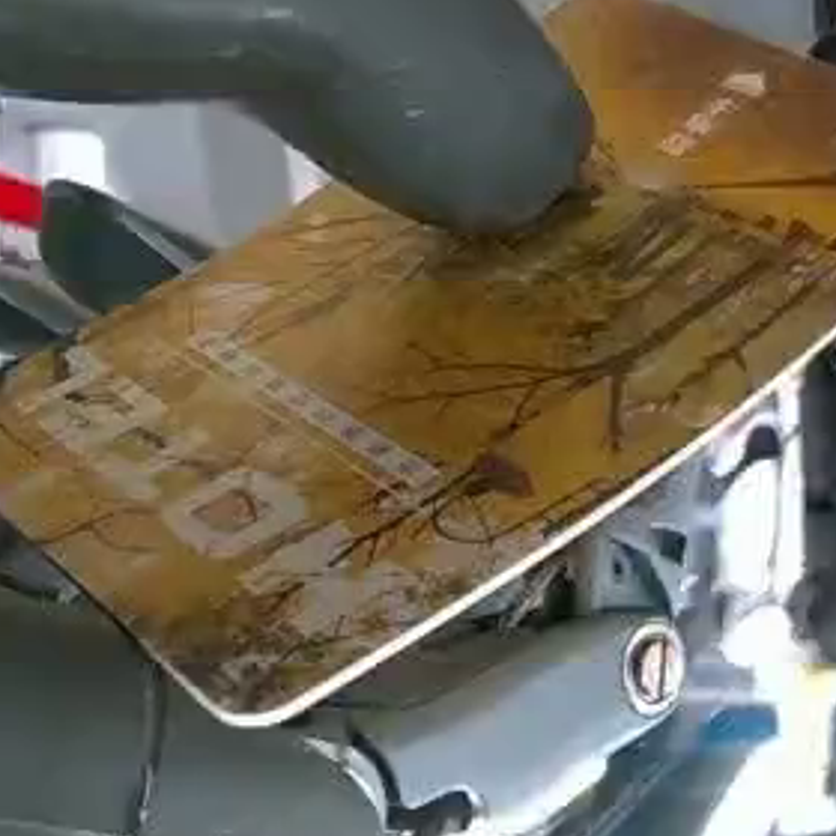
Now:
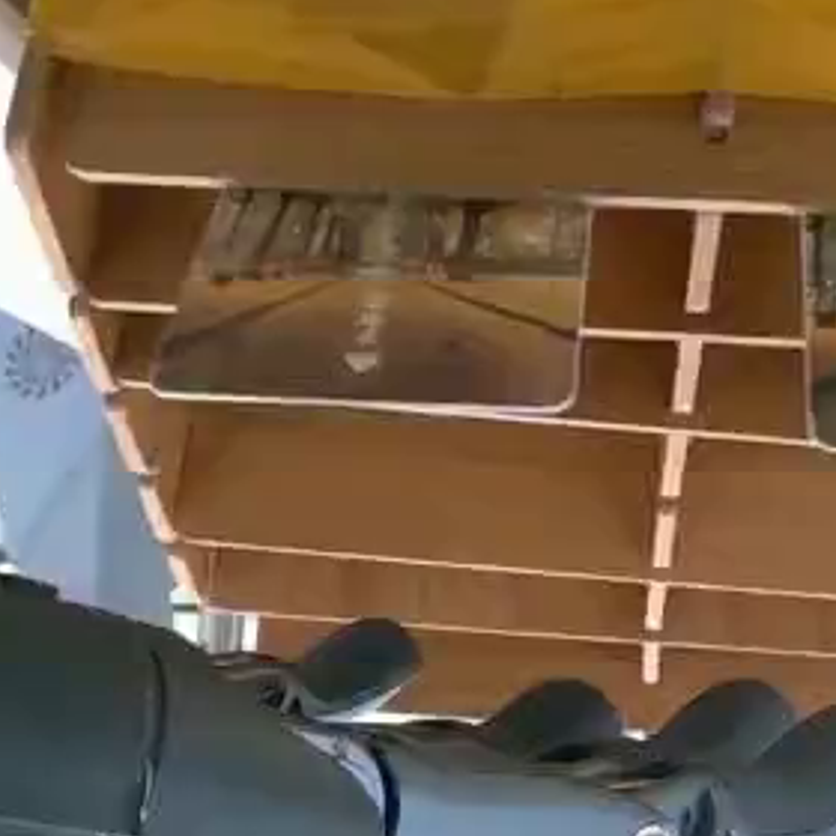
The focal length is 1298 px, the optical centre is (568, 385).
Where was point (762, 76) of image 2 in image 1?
out of view
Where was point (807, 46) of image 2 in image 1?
out of view
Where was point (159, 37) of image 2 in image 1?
out of view
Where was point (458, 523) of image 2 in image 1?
out of view
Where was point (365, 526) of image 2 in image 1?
out of view
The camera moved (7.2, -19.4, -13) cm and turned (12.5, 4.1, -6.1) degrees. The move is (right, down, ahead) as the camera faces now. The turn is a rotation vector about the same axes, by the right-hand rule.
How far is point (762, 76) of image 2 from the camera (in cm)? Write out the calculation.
Same point in image 1: out of view, so can't triangulate
Estimated depth ~ 18.3 cm
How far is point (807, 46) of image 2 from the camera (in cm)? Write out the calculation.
Same point in image 1: out of view, so can't triangulate
Estimated depth ~ 18.4 cm
